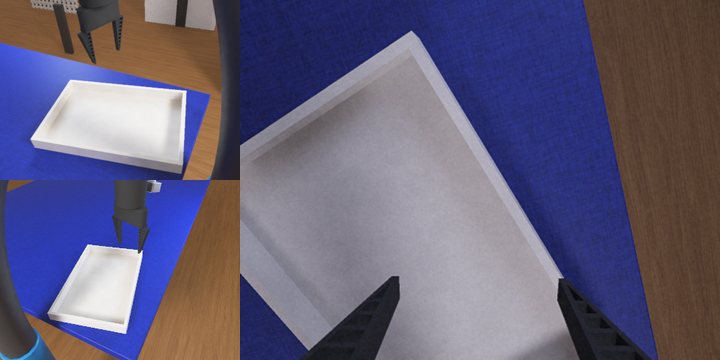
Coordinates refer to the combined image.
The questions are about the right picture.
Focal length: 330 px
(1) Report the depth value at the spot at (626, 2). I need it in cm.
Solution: It's roughly 100.3 centimetres from the lens.
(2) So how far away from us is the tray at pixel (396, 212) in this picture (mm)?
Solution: Maybe 272 millimetres.
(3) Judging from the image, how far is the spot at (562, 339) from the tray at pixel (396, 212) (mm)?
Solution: roughly 193 millimetres
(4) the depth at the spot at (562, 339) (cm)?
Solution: Around 30.4 centimetres.
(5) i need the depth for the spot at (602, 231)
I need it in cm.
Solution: Around 28.1 centimetres.
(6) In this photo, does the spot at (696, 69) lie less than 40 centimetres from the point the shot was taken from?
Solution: No.
